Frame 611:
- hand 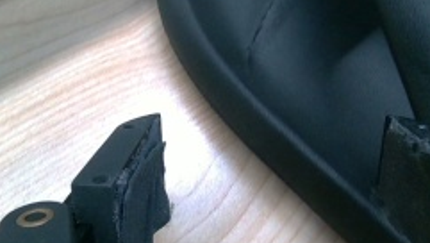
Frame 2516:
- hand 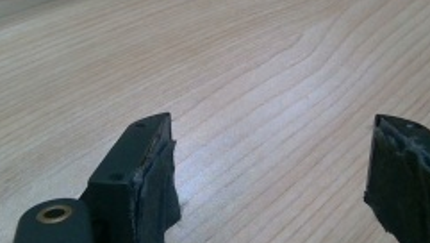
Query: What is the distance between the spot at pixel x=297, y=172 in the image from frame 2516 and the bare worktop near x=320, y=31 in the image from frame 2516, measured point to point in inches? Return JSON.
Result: {"result_in": 3.5}
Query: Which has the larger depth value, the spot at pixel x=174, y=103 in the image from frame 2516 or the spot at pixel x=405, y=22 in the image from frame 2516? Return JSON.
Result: {"result": "spot at pixel x=405, y=22 in the image from frame 2516"}
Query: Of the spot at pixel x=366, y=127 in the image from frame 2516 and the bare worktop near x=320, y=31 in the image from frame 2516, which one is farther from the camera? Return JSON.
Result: {"result": "bare worktop near x=320, y=31 in the image from frame 2516"}
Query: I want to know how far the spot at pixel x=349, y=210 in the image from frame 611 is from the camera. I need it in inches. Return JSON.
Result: {"result_in": 4.6}
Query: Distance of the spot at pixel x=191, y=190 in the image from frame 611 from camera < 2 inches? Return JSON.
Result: {"result": false}
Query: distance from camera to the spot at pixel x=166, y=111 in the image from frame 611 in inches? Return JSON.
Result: {"result_in": 5.8}
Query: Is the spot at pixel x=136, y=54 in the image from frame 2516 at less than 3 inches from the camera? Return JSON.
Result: {"result": false}
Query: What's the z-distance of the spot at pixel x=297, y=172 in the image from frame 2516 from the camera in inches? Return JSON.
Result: {"result_in": 6.5}
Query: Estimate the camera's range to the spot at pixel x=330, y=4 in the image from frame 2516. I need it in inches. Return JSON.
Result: {"result_in": 8.9}
